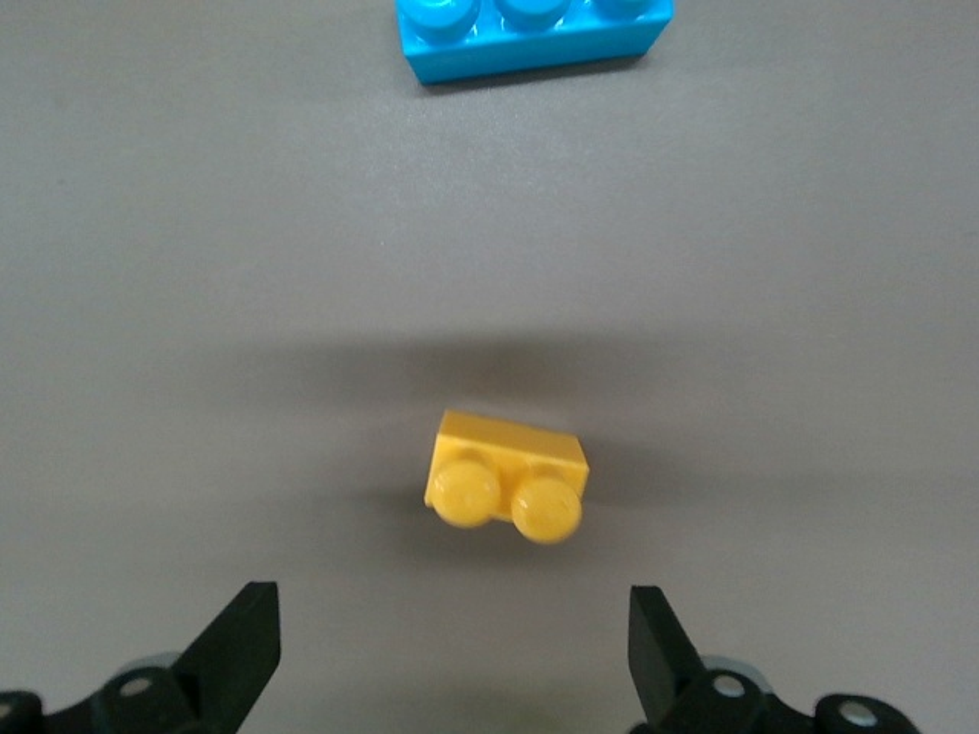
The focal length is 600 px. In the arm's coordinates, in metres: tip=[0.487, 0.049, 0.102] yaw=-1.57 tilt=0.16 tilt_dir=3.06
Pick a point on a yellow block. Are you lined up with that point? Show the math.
Yellow block: pixel (497, 470)
Going straight down, the gripper lands at: (469, 494)
Offset right in the picture ≈ 0.011 m
Offset up in the picture ≈ 0.005 m
Picture right, in the arm's axes = (cos(yaw), sin(yaw)) = (cos(-1.57), sin(-1.57)) = (0.001, -1.000)
Picture up, in the arm's axes = (-sin(yaw), cos(yaw)) = (1.000, 0.001)
Move = offset right × picture right + offset up × picture up = 0.011 × (0.001, -1.000) + 0.005 × (1.000, 0.001) = (0.005, -0.011) m
Goal = tip + move = (0.487, 0.049) + (0.005, -0.011) = (0.492, 0.038) m
Length of the move = √(0.005² + (-0.011)²) = 0.012 m
Lined up (within 0.02 m)? 0.012 < 0.02, so yes
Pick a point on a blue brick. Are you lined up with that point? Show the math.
Blue brick: pixel (453, 38)
Going straight down, the gripper lands at: (469, 494)
Offset right in the picture ≈ -0.001 m
Offset up in the picture ≈ 0.161 m
Picture right, in the arm's axes = (cos(yaw), sin(yaw)) = (cos(-1.57), sin(-1.57)) = (0.001, -1.000)
Picture up, in the arm's axes = (-sin(yaw), cos(yaw)) = (1.000, 0.001)
Move = offset right × picture right + offset up × picture up = -0.001 × (0.001, -1.000) + 0.161 × (1.000, 0.001) = (0.161, 0.001) m
Goal = tip + move = (0.487, 0.049) + (0.161, 0.001) = (0.648, 0.050) m
Length of the move = √(0.161² + 0.001²) = 0.161 m
Lined up (within 0.02 m)? 0.161 ≥ 0.02, so no
